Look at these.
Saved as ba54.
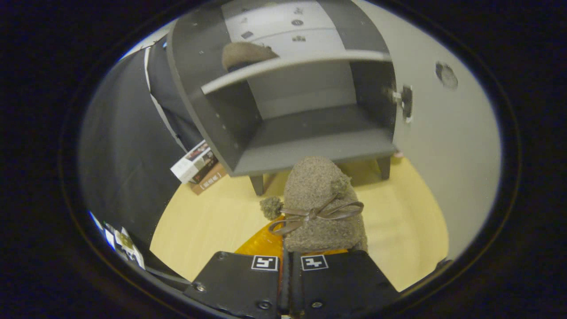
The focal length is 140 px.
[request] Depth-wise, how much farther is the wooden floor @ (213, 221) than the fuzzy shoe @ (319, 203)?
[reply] 23.1 cm more distance.
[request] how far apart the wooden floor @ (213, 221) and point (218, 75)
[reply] My estimate is 46.7 cm.
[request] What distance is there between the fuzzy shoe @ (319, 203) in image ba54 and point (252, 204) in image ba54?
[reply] Around 31.8 cm.
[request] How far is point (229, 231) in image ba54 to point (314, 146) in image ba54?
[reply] About 33.0 cm apart.
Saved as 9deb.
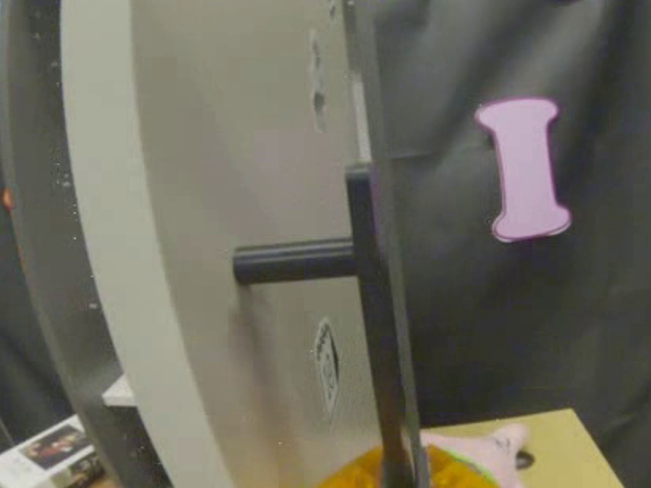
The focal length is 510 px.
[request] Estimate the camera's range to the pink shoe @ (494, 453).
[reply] Roughly 68.5 cm.
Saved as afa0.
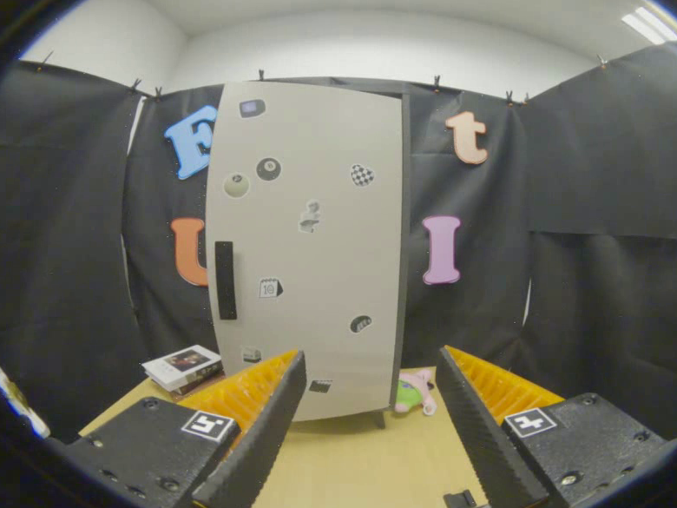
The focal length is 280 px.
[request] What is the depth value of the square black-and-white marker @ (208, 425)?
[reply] It's roughly 7.1 cm from the lens.
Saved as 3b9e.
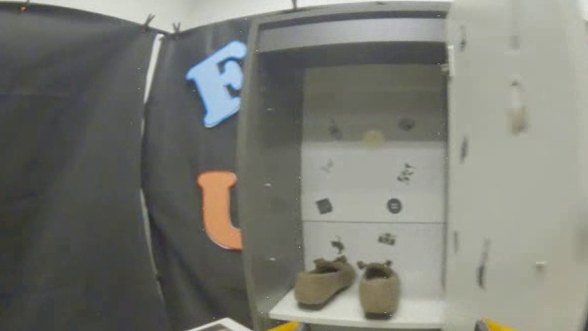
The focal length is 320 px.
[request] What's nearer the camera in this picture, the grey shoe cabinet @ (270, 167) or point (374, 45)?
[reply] Point (374, 45) is in front.
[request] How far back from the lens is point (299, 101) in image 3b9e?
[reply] It's 82.0 cm away.
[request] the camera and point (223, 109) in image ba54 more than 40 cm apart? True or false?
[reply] false
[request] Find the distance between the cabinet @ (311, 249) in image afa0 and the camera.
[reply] 52.6 cm or so.
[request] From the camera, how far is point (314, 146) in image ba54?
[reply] Roughly 30.3 cm from the viewpoint.
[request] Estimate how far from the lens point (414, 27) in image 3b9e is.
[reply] Roughly 49.9 cm.
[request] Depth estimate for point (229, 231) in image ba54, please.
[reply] It's 31.4 cm away.
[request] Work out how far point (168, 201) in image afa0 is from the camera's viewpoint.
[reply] It's about 104.8 cm away.
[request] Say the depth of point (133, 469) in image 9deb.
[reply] 59.1 cm.
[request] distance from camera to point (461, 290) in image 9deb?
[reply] Roughly 102.8 cm from the viewpoint.
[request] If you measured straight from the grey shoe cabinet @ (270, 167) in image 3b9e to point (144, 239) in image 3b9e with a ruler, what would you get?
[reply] They're about 87.3 cm apart.
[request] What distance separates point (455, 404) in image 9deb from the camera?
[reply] About 108.1 cm from the camera.
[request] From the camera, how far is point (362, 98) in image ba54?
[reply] 36.8 cm.
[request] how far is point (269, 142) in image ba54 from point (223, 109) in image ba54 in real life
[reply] ~15.4 cm
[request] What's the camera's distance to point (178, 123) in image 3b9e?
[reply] 126.7 cm from the camera.
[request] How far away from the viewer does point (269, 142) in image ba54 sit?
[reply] Looks like 36.7 cm.
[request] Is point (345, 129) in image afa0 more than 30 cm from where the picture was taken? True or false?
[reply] true
